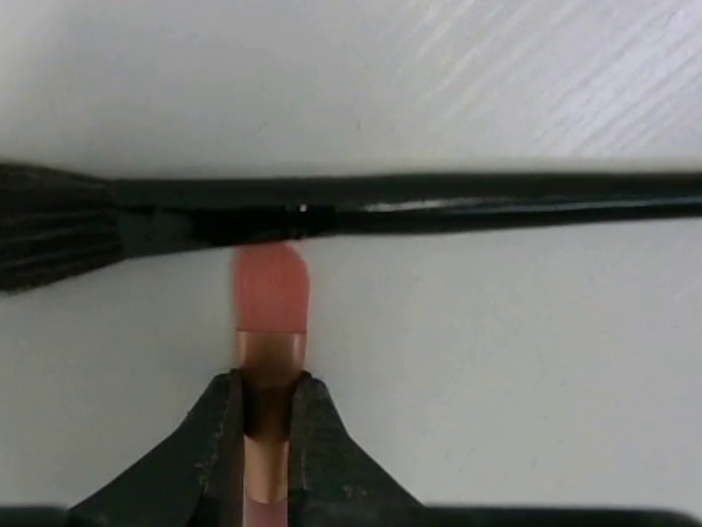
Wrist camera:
camera-to-pixel (267, 471) distance ... 0.145m
more remote of pixel (681, 96) and pixel (459, 423) ... Pixel (459, 423)
depth at pixel (392, 177) ... 0.132m
depth to pixel (447, 341) ... 0.149m
pixel (660, 348) z distance from camera ... 0.156m
depth to pixel (30, 402) ... 0.144m
spatial distance pixel (267, 471) to pixel (392, 177) ... 0.067m
